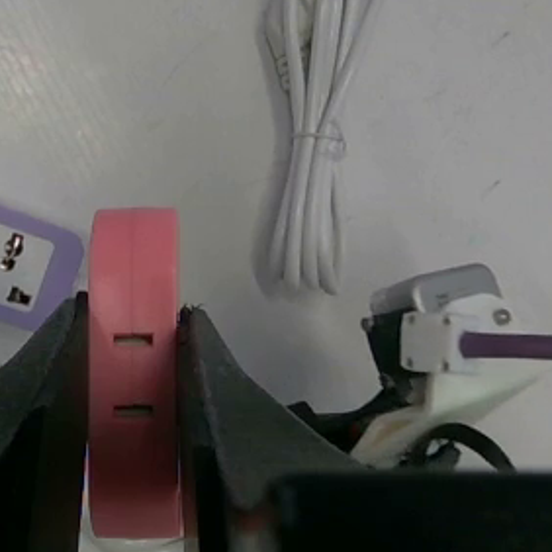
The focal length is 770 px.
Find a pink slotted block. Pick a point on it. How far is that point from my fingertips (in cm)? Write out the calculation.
Where the fingertips would meet: at (138, 321), depth ≈ 14.9 cm
Pink slotted block: at (136, 247), depth ≈ 13.9 cm
Ahead = object depth − fingertip depth = 13.9 − 14.9 = -1.0 cm
Right of the fingertips ≈ 0.0 cm
Down from the fingertips ≈ -1.5 cm
Total distance = √(ahead² + right² + down²) = √((-1.0)² + 0.0² + (-1.5)²) = 1.8 cm
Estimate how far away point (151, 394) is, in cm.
9.7
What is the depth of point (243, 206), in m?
0.40
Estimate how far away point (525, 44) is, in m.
0.45
